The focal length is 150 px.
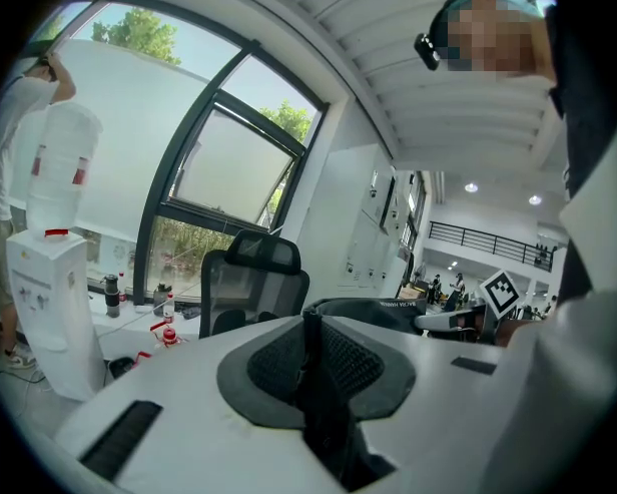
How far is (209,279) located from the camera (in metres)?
0.565

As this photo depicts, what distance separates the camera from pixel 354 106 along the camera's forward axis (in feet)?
3.763

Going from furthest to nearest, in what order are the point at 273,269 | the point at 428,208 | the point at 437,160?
the point at 428,208 > the point at 437,160 > the point at 273,269

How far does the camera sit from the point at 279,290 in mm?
721

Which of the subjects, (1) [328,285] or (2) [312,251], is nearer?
(1) [328,285]

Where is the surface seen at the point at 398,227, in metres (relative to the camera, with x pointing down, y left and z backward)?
(-0.176, -0.834, -1.281)

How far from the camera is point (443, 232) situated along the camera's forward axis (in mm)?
5274

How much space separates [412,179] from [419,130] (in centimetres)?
145.2

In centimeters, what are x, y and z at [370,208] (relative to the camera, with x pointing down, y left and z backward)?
(-22.9, -37.1, -85.8)

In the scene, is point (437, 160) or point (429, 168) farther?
point (429, 168)

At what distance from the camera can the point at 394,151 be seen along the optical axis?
1741 millimetres

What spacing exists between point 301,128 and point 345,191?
0.938 m

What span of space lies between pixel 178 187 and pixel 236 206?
0.499 metres

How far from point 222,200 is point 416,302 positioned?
1375mm

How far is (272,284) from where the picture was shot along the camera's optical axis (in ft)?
2.340

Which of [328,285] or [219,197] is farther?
[219,197]

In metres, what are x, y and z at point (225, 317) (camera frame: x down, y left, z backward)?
(0.296, 0.346, -0.557)

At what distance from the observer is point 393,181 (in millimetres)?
999

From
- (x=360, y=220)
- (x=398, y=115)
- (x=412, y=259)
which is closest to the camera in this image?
(x=360, y=220)

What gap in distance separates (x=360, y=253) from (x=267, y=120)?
3.947 feet

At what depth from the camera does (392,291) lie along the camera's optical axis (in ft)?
5.262

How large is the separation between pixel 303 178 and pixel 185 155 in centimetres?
94.0

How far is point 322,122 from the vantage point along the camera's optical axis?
1246 millimetres
